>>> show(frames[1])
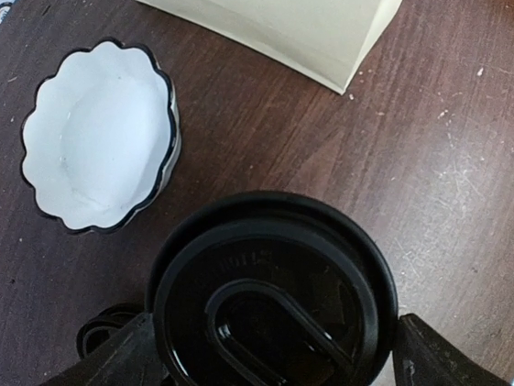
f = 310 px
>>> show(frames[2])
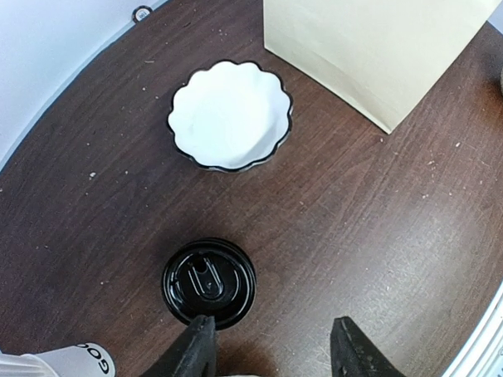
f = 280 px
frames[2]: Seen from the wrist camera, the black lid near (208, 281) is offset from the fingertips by 2.5 in to the left.
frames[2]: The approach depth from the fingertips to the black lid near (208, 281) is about 5.3 in.
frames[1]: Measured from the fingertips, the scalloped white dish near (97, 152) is 7.9 in away.
